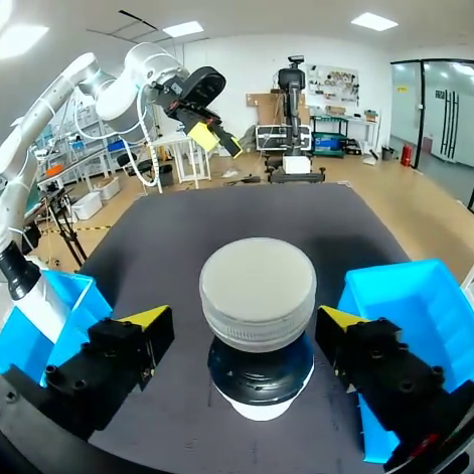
- The cap at (258, 284) is how far from the camera (cm)?
- 6.7 cm
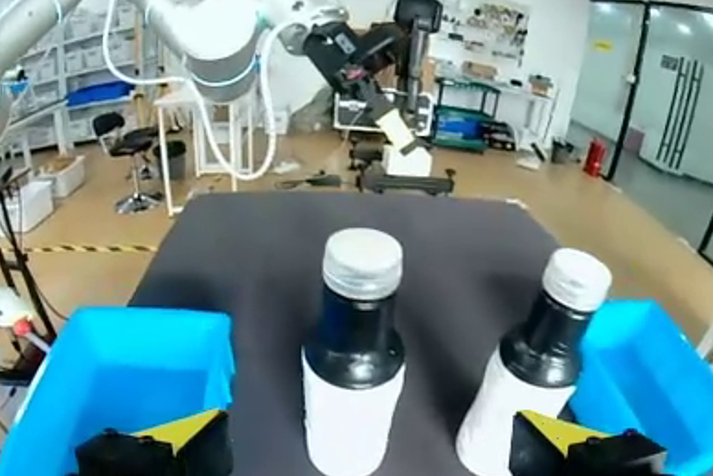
- The cap at (362, 256) is how far from the camera (cm)?
- 18.8 cm
